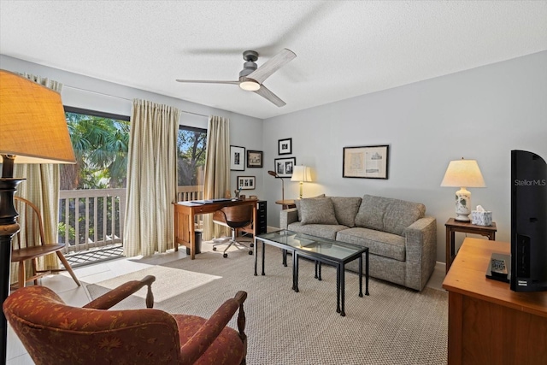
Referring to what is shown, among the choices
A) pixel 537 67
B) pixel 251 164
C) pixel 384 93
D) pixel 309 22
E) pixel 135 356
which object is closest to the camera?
pixel 135 356

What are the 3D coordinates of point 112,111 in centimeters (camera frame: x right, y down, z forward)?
(-226, -100, 339)

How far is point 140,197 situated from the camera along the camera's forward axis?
139 inches

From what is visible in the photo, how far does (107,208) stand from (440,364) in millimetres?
4579

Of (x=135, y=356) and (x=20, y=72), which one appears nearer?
(x=135, y=356)

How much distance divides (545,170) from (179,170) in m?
4.39

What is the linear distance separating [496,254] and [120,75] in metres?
4.04

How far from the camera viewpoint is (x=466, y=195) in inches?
106

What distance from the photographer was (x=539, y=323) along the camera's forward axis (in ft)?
2.75

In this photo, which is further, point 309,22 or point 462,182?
point 462,182

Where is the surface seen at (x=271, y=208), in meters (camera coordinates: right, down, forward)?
(-0.05, 0.56, 5.27)

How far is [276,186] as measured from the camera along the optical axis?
5188mm

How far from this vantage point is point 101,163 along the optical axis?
12.9 feet

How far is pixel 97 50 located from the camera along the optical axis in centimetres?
245

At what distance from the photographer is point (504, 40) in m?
2.26

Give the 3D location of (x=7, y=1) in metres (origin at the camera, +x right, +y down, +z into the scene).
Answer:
(-1.95, -1.32, 1.77)

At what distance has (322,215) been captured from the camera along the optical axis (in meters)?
3.56

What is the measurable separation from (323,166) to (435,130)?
177cm

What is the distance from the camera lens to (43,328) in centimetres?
65

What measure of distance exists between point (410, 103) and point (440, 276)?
2.27 m

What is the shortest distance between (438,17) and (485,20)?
15.7 inches

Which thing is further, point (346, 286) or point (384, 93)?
point (384, 93)

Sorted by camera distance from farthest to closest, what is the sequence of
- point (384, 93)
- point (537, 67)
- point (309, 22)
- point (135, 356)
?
point (384, 93) → point (537, 67) → point (309, 22) → point (135, 356)
